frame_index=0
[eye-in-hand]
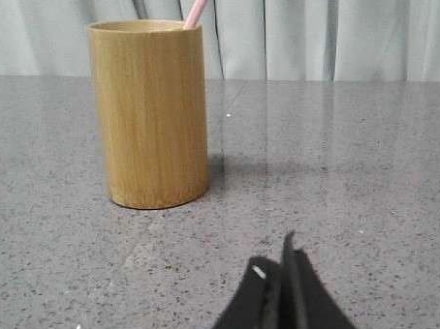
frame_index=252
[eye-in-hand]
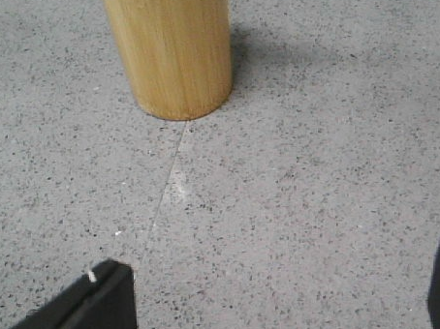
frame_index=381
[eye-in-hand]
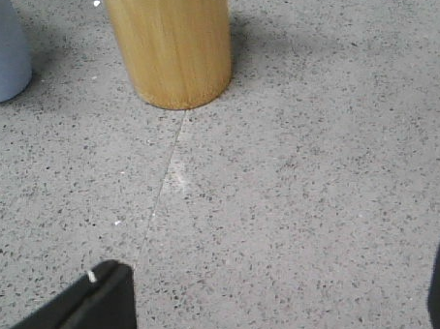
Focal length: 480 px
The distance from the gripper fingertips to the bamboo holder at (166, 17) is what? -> 22.0 cm
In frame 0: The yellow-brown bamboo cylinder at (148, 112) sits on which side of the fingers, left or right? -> left
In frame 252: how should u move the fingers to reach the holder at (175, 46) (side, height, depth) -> left 6.5 cm, then up 3.2 cm, then forward 21.3 cm
